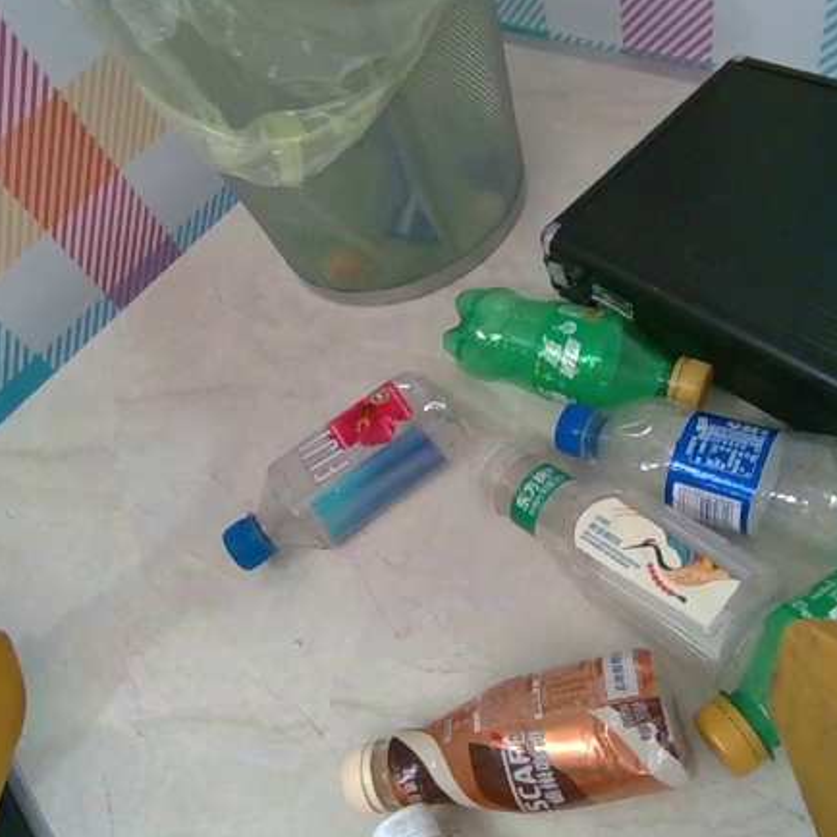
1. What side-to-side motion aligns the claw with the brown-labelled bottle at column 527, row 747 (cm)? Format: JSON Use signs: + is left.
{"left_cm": -6.1}
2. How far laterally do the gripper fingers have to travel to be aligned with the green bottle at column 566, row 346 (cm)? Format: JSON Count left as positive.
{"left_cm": -10.3}
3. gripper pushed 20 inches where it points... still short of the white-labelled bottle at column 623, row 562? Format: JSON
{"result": false}
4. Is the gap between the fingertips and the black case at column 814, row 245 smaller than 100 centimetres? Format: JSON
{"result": true}
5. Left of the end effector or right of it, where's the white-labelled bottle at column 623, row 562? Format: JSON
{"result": "right"}
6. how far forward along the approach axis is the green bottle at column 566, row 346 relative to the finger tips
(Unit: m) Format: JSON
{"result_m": 0.337}
